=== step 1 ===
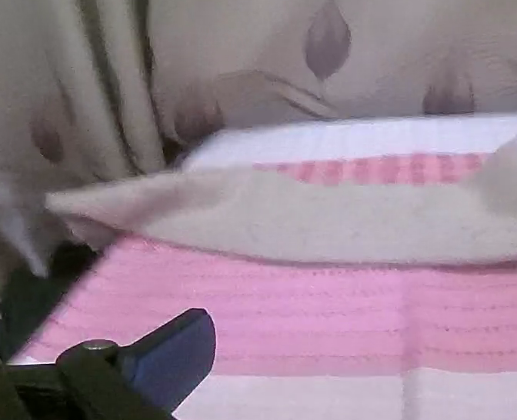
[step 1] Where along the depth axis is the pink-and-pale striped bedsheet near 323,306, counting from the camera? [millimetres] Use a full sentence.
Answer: Along the camera's viewing axis, the pink-and-pale striped bedsheet near 323,306 is 336 millimeters out.
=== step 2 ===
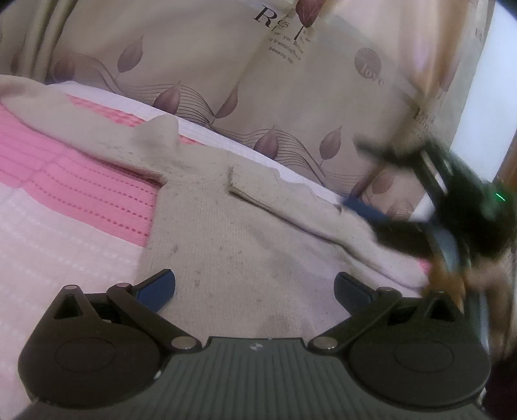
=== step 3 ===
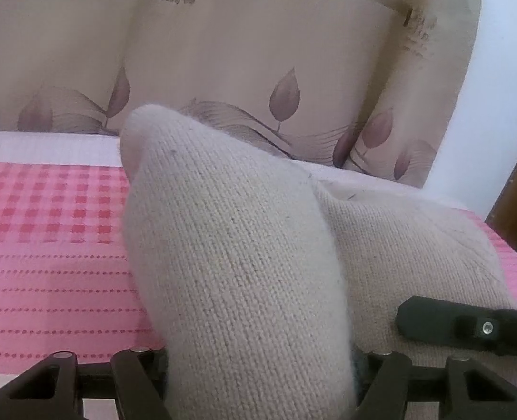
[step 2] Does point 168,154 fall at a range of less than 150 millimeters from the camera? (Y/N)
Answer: N
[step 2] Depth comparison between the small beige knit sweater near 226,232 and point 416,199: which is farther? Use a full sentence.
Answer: Between the small beige knit sweater near 226,232 and point 416,199, the one lying at greater depth is point 416,199.
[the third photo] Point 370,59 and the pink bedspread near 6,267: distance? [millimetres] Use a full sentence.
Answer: distance from point 370,59 to the pink bedspread near 6,267 is roughly 580 millimeters
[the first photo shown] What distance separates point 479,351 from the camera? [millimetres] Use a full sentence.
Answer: The camera sees point 479,351 at a depth of 271 millimeters.
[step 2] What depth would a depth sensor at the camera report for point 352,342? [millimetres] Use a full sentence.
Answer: In camera coordinates, point 352,342 has a depth of 58 millimeters.
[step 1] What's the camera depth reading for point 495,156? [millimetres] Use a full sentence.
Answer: The distance between the lens and point 495,156 is 402 millimeters.
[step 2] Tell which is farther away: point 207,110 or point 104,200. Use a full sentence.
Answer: Of point 207,110 and point 104,200, the more remote from the camera is point 207,110.
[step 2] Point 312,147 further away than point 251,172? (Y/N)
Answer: Y
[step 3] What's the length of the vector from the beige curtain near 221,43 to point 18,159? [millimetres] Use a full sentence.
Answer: The real-world distance between the beige curtain near 221,43 and point 18,159 is approximately 303 millimeters.
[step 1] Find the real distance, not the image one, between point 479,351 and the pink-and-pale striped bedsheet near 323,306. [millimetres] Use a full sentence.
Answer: In the real scene, point 479,351 and the pink-and-pale striped bedsheet near 323,306 are separated by 99 millimeters, point to point.
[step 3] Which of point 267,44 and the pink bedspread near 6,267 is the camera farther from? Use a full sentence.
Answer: For point 267,44 versus the pink bedspread near 6,267, the deeper object is point 267,44.
